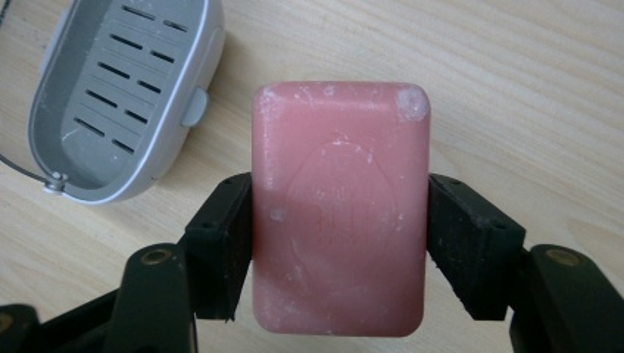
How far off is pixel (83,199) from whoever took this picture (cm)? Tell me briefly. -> The depth is 15.8 centimetres.
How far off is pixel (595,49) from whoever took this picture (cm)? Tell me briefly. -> The depth is 17.5 centimetres.
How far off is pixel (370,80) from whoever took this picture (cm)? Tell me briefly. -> The depth is 18.6 centimetres.
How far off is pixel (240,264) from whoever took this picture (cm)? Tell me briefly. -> The depth is 7.9 centimetres.
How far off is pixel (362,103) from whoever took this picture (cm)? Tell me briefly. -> The depth is 8.3 centimetres.
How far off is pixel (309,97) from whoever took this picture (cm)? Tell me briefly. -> The depth is 8.4 centimetres.
